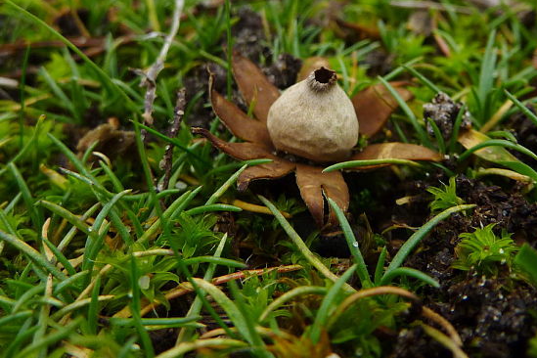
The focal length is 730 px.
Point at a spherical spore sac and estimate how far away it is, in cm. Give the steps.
Location: (314, 119)
Edges: (286, 90), (348, 156)
Span in pixels = √((348 − 286)² + (156 − 90)²) = 91 px
True span ≈ 1.0 cm
Depth = focal length × true span / span in pixels = 730 × 1.0 / 91 = 8.0 cm
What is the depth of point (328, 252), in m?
0.08
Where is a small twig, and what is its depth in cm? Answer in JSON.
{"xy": [158, 62], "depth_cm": 9.6}
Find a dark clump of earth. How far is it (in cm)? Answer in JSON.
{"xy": [445, 115], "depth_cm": 9.0}
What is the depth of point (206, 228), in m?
0.08
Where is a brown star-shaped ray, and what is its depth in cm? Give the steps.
Location: (305, 173)
Edges: (194, 128), (438, 159)
Span in pixels = √((438 − 194)² + (159 − 128)²) = 246 px
True span ≈ 2.9 cm
Depth = focal length × true span / span in pixels = 730 × 2.9 / 246 = 8.6 cm
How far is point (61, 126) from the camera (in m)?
0.10
